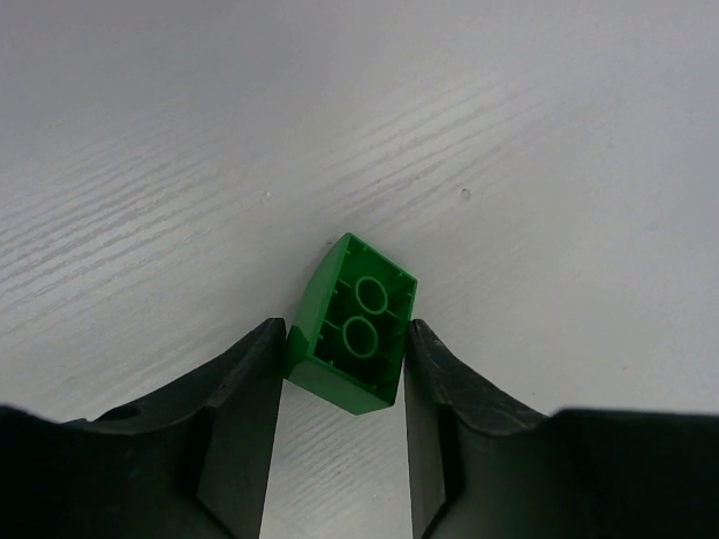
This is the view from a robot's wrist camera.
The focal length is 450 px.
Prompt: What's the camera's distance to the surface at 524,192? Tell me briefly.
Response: Along the camera's viewing axis, the surface at 524,192 is 16.7 centimeters out.

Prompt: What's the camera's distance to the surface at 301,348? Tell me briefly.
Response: Along the camera's viewing axis, the surface at 301,348 is 13.0 centimeters out.

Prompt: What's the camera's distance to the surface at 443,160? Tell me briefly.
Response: Along the camera's viewing axis, the surface at 443,160 is 15.9 centimeters out.

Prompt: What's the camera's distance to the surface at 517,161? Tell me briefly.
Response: Along the camera's viewing axis, the surface at 517,161 is 16.5 centimeters out.

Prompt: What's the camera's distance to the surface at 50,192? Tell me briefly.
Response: Along the camera's viewing axis, the surface at 50,192 is 13.3 centimeters out.

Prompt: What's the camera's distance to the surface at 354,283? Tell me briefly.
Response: Along the camera's viewing axis, the surface at 354,283 is 14.0 centimeters out.

